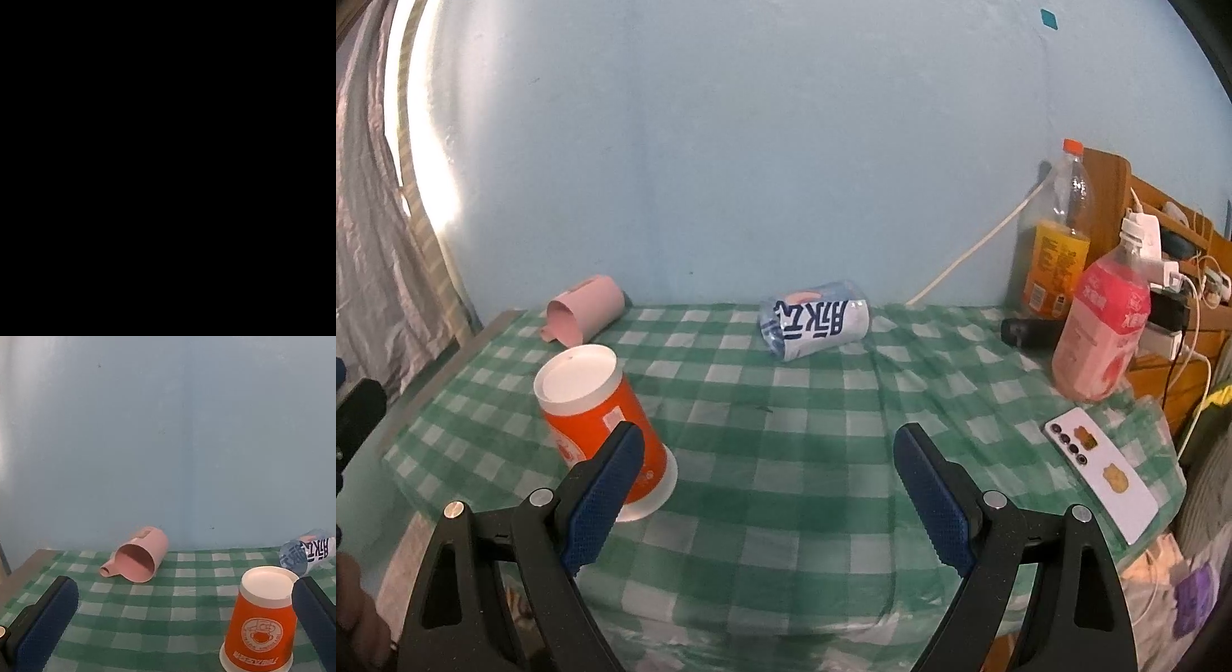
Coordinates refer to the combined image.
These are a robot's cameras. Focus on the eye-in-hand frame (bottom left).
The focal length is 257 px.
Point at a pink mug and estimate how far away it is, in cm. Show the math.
Position in the image: (139, 559)
Opposite edges: (121, 576), (165, 534)
Size in the image = sqrt((165 - 121)**2 + (576 - 534)**2) = 61 px
Real size ~ 11.2 cm
Depth = focal length * real size / size in the image = 257 * 11.2 / 61 = 47.2 cm
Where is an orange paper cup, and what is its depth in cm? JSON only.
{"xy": [258, 624], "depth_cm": 20.7}
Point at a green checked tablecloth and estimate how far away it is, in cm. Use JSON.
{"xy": [152, 639], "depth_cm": 29.1}
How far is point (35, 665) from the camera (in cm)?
6.2
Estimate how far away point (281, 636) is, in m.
0.205
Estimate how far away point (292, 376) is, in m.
0.446
